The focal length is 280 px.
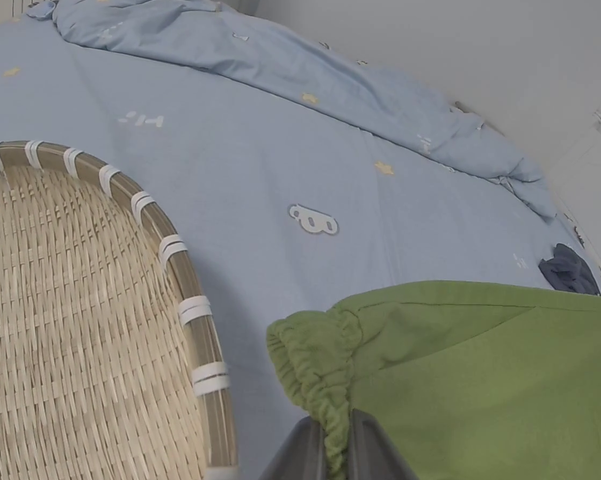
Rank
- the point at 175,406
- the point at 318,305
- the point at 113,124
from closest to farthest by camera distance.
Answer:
the point at 175,406 → the point at 318,305 → the point at 113,124

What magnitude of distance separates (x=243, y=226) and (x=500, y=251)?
16.21 inches

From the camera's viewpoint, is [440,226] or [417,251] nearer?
[417,251]

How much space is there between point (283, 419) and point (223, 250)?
12.9 cm

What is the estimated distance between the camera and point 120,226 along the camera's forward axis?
0.140m

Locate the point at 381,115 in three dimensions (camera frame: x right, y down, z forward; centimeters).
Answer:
(14.5, -23.6, 49.0)

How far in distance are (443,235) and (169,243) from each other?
0.343m

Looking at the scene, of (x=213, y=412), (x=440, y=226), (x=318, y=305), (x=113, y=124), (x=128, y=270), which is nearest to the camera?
(x=213, y=412)

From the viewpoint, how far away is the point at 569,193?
85.3 centimetres

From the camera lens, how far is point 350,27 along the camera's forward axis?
1139mm

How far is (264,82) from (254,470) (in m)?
0.492

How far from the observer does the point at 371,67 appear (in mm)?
641

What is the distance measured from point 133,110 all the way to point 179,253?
0.283 metres

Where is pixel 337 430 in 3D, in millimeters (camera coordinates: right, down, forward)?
(10, 57, 71)

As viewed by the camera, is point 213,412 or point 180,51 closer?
point 213,412

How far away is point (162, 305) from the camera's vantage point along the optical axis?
0.438ft

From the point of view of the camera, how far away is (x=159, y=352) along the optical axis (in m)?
0.131

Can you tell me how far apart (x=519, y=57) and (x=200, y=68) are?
1583mm

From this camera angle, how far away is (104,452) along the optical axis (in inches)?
4.00

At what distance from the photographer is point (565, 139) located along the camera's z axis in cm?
93.3

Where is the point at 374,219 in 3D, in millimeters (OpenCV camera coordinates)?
(83, -24, 308)

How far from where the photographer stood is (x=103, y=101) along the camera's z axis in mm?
286

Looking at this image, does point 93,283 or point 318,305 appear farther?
point 318,305
